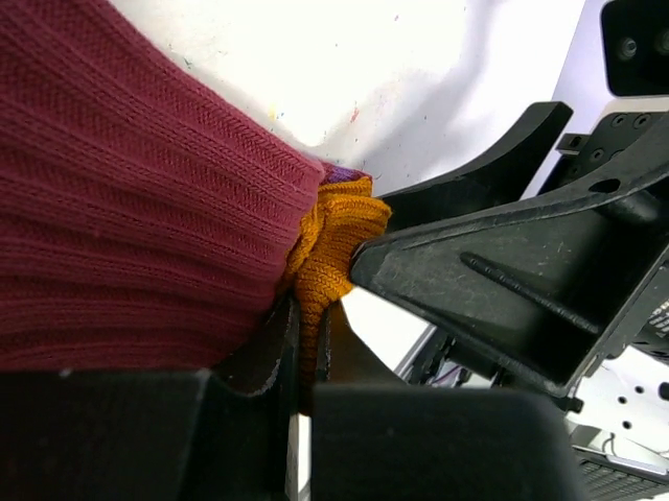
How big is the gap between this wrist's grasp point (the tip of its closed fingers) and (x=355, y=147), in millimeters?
66

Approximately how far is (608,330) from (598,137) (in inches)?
3.31

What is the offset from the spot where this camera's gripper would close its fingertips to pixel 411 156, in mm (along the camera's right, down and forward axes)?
(48, -70, 71)

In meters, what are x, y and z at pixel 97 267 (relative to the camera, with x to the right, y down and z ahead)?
(-0.051, 0.003, 0.088)

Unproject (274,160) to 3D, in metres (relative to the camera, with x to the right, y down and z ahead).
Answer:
(-0.016, -0.025, 0.111)

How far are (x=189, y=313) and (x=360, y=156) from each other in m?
0.099

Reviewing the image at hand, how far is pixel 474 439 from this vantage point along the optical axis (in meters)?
0.031

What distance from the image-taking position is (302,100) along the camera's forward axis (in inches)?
5.12

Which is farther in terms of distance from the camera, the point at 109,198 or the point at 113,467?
the point at 109,198

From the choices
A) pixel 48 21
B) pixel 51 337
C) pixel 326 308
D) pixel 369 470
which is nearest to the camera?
pixel 369 470

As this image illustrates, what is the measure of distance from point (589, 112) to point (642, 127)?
19.57 inches

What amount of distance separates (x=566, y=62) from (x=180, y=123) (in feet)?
2.028

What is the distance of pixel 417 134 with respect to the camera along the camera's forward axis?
216 mm

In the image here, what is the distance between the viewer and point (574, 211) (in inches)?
4.72

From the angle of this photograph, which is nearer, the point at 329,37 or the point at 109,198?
the point at 109,198

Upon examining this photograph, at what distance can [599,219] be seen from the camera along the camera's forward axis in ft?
0.413

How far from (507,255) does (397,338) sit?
0.230 meters

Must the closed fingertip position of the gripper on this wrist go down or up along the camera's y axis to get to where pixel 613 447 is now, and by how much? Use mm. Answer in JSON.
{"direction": "down", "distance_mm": 296}

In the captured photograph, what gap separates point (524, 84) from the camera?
0.380 metres

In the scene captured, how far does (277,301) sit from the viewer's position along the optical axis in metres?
0.137

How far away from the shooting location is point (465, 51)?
23.0 cm

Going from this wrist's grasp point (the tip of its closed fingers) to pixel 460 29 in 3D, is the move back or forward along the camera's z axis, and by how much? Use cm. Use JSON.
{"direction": "forward", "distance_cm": 6.3}

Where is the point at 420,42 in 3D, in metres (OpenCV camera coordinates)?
(0.039, -0.094, 0.181)

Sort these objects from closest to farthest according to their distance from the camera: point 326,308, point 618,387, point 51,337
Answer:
point 51,337 → point 326,308 → point 618,387

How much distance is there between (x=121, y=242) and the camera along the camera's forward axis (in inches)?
3.56

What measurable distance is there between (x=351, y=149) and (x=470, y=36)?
12.1 cm

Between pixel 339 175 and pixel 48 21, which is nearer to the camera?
pixel 48 21
